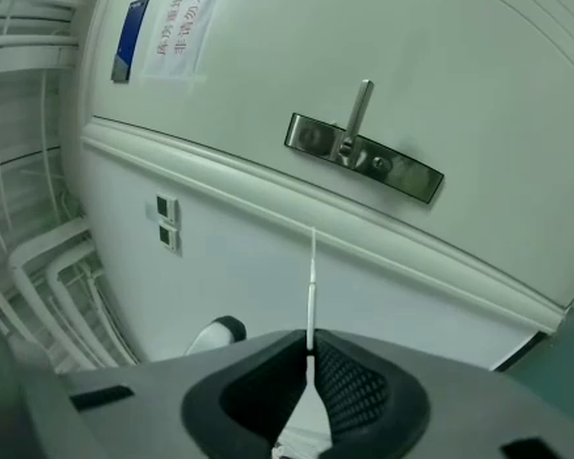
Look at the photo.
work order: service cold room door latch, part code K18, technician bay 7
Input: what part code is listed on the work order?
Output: the part code listed is K18.
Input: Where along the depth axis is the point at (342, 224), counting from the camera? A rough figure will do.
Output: ~42 cm
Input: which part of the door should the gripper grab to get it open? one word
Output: handle
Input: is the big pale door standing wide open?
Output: no, it's shut
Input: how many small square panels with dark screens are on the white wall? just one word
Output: two
